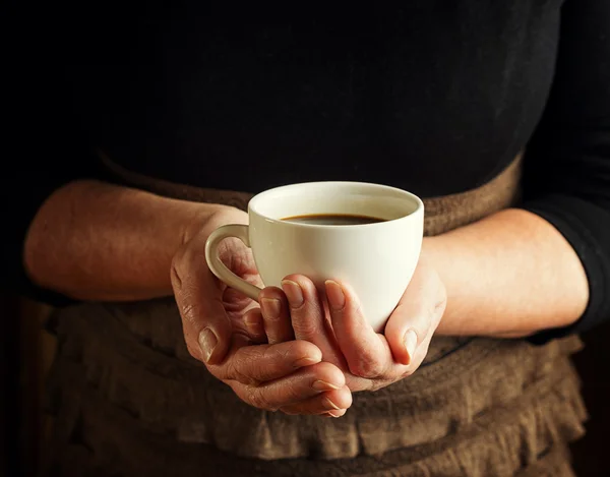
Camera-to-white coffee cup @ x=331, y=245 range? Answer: 52.1 cm
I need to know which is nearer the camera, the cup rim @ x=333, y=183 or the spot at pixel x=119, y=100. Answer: the cup rim @ x=333, y=183
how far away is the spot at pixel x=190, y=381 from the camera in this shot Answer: 75.7 cm
